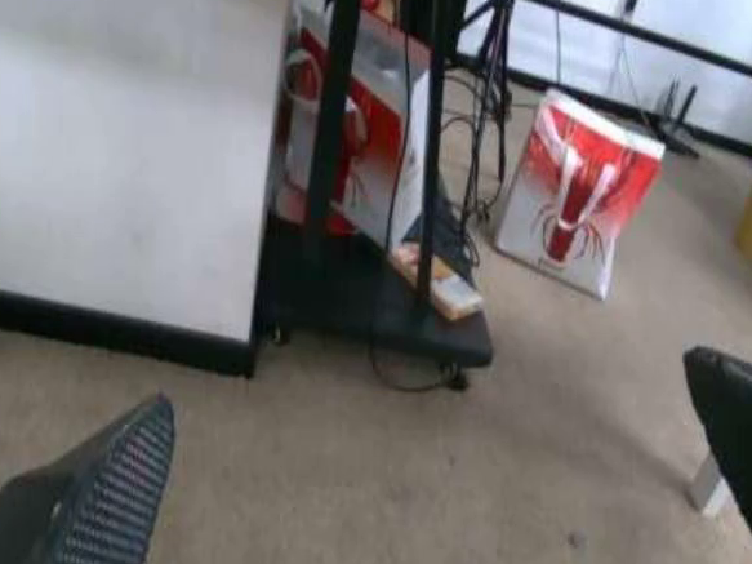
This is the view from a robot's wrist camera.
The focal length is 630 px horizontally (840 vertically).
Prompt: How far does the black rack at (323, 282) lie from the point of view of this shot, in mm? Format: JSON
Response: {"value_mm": 1072}

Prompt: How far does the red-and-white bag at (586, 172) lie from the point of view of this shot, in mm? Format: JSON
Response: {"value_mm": 1391}

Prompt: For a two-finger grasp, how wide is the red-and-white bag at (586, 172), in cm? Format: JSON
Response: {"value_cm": 26.8}

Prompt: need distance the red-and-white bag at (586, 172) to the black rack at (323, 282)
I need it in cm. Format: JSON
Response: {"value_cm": 67.8}

